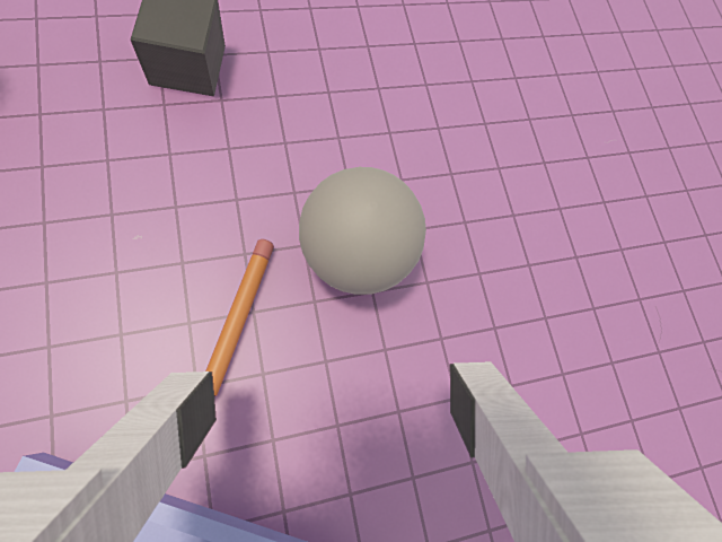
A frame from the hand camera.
Looking at this photo, what's the depth of the cube near column 179, row 44? I need it in meters. Number only.

0.216

Say the depth of the pen near column 239, row 312. I need it in meters. Number only.

0.210

Work out how far the surface at column 217, row 17 is from the camera's viewpoint. I need it in meters. Number only.

0.231

At what distance from the camera does the ball near column 362, row 230 appear? I need it in meters. Number only.

0.181

